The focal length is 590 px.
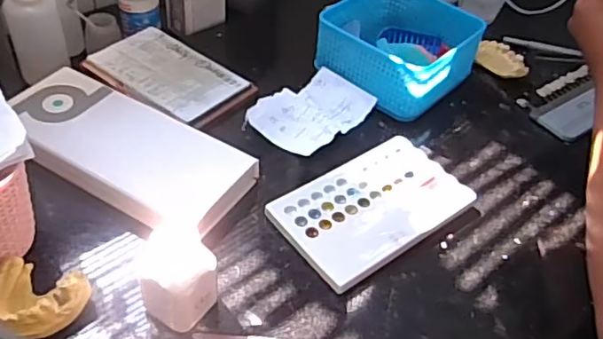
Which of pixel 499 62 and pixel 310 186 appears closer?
pixel 310 186

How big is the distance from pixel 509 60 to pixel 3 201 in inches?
20.36

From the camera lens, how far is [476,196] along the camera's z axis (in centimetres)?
50.4

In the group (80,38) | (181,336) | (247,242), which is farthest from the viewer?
(80,38)

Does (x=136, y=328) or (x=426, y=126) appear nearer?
(x=136, y=328)

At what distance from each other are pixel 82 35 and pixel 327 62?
0.266 metres

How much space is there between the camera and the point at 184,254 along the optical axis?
38.9 centimetres

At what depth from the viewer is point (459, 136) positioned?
0.579 metres

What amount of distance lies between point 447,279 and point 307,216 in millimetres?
119

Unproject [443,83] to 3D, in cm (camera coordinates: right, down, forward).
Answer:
(14.5, -8.7, 60.1)

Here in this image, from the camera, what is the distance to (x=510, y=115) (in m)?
0.611

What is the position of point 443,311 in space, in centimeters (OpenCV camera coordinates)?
(10.4, 10.4, 43.4)

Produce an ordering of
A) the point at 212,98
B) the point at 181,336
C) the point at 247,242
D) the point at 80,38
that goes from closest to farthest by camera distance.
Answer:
the point at 181,336
the point at 247,242
the point at 212,98
the point at 80,38

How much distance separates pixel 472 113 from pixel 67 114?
0.391 metres

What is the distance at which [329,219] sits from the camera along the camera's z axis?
0.473 meters

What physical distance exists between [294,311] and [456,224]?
0.535 feet

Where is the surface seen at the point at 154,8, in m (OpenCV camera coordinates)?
(-0.163, -0.179, 0.658)

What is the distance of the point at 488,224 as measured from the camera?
19.62 inches

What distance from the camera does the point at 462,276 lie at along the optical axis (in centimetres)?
45.8

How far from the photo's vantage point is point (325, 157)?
1.766ft

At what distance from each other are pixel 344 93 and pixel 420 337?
0.270 m

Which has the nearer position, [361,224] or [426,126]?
[361,224]

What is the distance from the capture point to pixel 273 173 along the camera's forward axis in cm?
53.5
